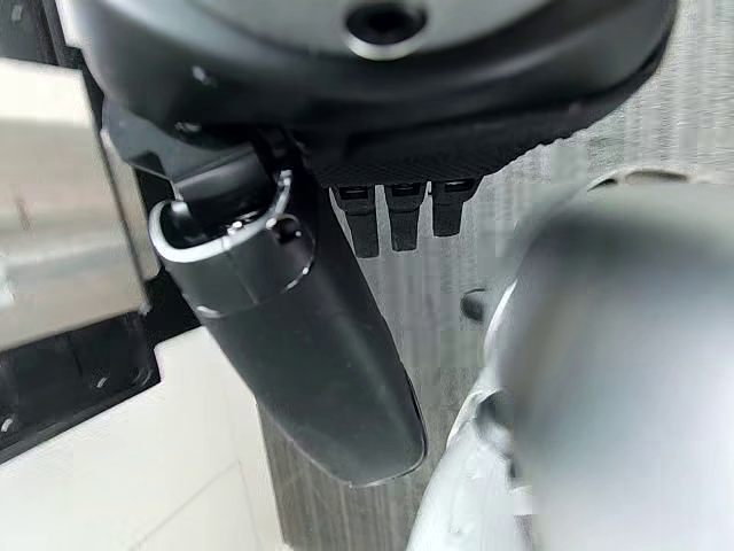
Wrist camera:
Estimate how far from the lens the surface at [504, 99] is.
5.0 cm.
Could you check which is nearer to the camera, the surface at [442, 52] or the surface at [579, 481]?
The surface at [442, 52].
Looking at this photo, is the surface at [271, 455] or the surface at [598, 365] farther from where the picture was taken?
The surface at [271, 455].
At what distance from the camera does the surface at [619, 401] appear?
8.5 cm.
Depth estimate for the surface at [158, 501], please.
68.2 cm.
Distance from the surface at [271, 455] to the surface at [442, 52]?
110.8 cm.
